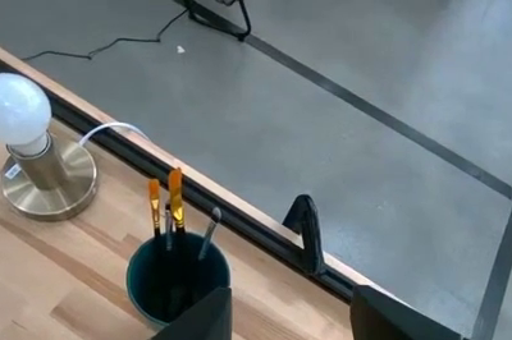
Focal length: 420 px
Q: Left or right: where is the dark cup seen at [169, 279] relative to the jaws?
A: Left, judging by the image.
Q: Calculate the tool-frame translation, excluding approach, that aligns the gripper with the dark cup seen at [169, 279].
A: You'd move 3.5 inches left and 4.4 inches down.
